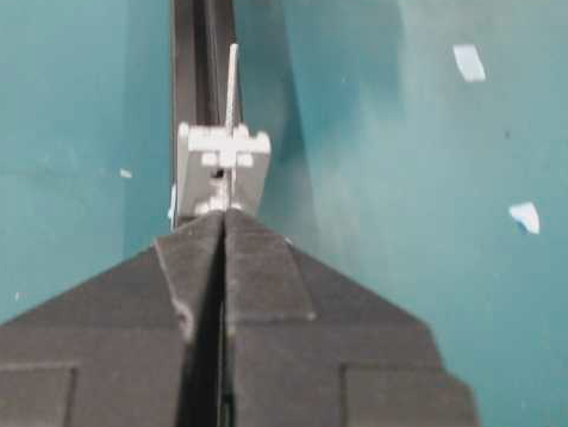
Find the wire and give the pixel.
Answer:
[231,78]

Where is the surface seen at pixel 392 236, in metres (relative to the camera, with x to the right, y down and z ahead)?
(0.034, 0.007, 0.249)

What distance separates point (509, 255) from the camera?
0.253 meters

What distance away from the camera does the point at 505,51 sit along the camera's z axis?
1.025ft

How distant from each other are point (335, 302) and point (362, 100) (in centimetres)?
19.7

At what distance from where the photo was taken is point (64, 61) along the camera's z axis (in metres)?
0.269

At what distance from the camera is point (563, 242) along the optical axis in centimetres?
26.0

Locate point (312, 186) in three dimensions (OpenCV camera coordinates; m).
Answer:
(0.009, -0.009, 0.256)

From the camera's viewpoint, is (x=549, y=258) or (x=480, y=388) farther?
(x=549, y=258)

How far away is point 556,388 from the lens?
0.228 meters

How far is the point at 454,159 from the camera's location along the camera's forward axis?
0.273 meters

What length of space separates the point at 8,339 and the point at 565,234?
220mm

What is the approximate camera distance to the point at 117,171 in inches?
9.66

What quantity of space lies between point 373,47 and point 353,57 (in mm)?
11

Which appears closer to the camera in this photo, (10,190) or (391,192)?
(10,190)

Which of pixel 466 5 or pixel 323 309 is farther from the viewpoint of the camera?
pixel 466 5

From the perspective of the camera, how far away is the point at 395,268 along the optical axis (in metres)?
0.242

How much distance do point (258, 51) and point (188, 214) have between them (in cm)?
11.3
